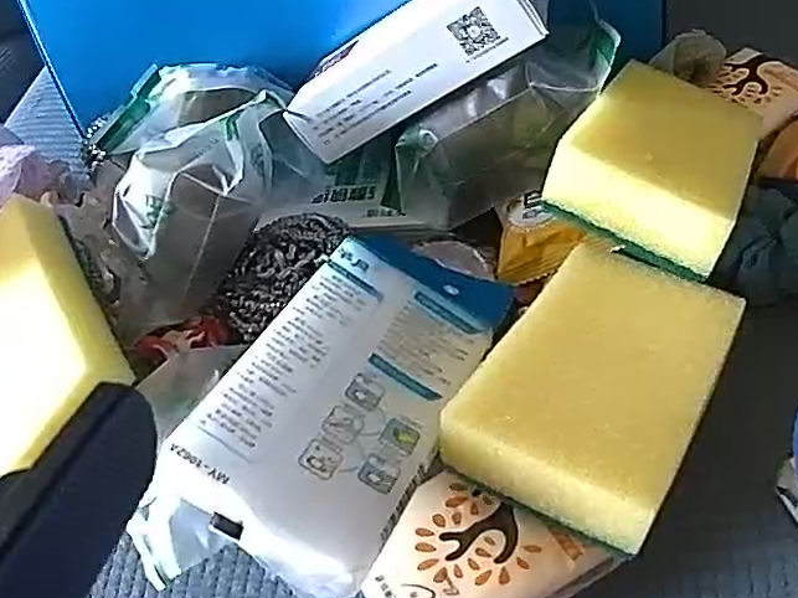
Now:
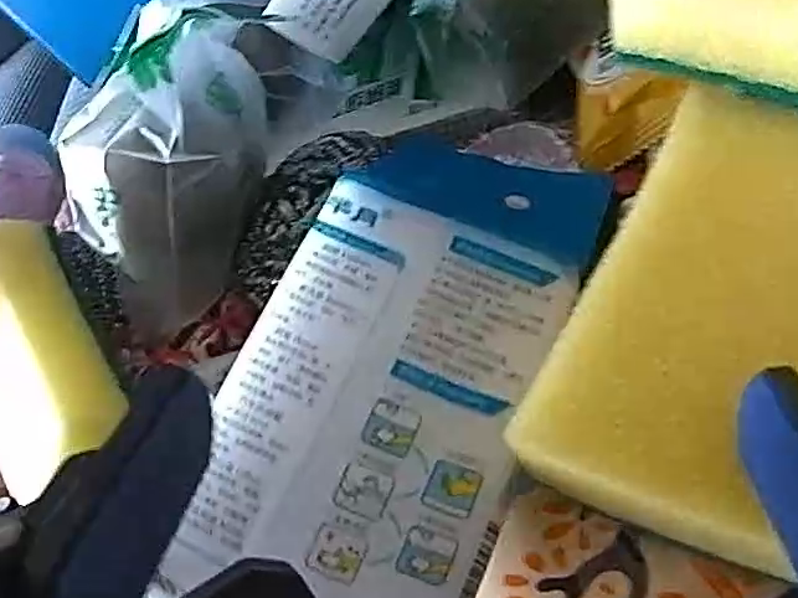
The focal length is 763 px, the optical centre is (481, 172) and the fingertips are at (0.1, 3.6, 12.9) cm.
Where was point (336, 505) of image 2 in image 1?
[323, 430]
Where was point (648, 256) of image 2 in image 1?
[540, 331]
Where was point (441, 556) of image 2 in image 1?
[388, 476]
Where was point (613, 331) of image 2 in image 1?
[517, 366]
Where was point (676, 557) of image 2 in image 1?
[538, 524]
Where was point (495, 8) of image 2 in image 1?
[459, 157]
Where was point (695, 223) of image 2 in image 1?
[573, 318]
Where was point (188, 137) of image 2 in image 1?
[241, 182]
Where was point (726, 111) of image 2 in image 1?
[602, 257]
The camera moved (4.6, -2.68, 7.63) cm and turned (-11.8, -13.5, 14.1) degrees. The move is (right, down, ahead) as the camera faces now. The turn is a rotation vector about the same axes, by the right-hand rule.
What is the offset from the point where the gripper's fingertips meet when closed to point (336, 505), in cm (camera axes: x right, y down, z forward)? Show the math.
In image 1: (323, 430)
Lens distortion: significant, but it mostly cancels in the depth
With the camera's turn undone = (323, 430) rotated by (11.8, 13.5, -14.1) degrees = (552, 270)
Disparity in y = 270 - 505 = -235 px
Pixels from centre = 270 - 172 = 98 px
Depth = (focal length · move down - pixels from centre · move ahead) / disparity = (763 · (-2.68) - 98 · 7.63) / (-235) = (-2044.84 - 747.74) / (-235) = -2792.58 / (-235) = 11.9 cm
Right of the camera ≈ -2.4 cm
Down from the camera ≈ 5.7 cm
Offset = (right, down, depth) - fingertips = (-2.4, 5.7, 11.9) - (0.1, 3.6, 12.9) = (-2.5, 2.1, -1.0) cm
If I closed now, would that point be between the fingertips? maybe
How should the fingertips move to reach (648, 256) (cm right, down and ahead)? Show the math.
In image 1: (540, 331)
Lens distortion: small
With the camera's turn undone = (540, 331) rotated by (11.8, 13.5, -14.1) degrees = (743, 134)
Disparity in y = 134 - 256 = -122 px
Pixels from centre = 134 - 172 = -38 px
Depth = (focal length · move down - pixels from centre · move ahead) / disparity = (763 · (-2.68) - (-38) · 7.63) / (-122) = (-2044.84 - (-289.94)) / (-122) = -1754.9 / (-122) = 14.4 cm
Right of the camera = (x - centre x) · depth / focal length = (648 - 481) · 14.4 / 763 = 3.2 cm
Down from the camera = (y - centre y) · depth / focal length = (256 - 172) · 14.4 / 763 = 1.6 cm
Offset = (right, down, depth) - fingertips = (3.2, 1.6, 14.4) - (0.1, 3.6, 12.9) = (3.1, -2.0, 1.5) cm
If I closed now, would that point be between the fingertips? no
